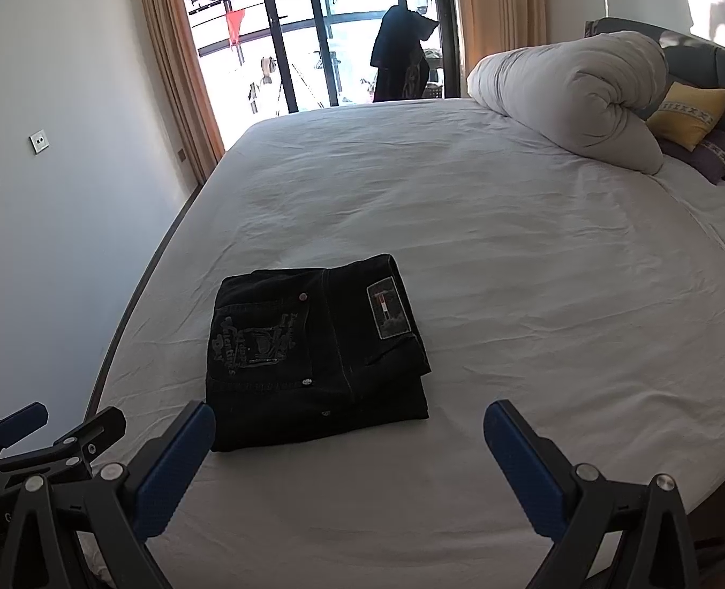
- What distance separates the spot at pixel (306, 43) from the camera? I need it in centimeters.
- ~211.1 centimeters
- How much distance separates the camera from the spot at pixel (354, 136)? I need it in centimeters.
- ~103.8 centimeters
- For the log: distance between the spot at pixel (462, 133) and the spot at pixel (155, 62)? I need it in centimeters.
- ~221.4 centimeters
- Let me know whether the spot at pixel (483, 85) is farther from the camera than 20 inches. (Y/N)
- Y
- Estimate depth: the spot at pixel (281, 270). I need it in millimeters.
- ~474 millimeters
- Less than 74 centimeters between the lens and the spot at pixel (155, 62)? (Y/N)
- N
